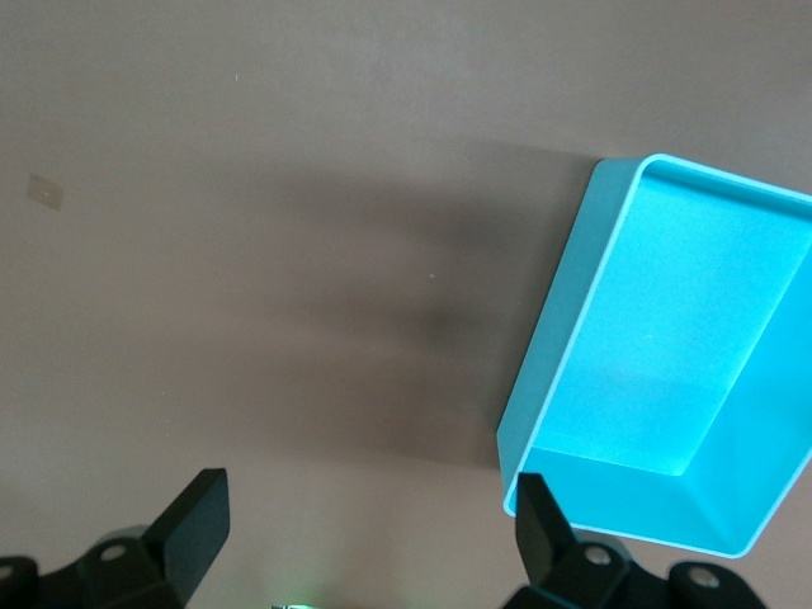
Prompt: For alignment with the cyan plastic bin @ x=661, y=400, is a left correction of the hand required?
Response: no

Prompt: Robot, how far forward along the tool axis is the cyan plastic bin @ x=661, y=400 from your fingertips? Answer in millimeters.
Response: 335 mm from the fingertips.

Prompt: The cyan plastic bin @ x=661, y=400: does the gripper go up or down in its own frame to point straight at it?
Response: It's down.

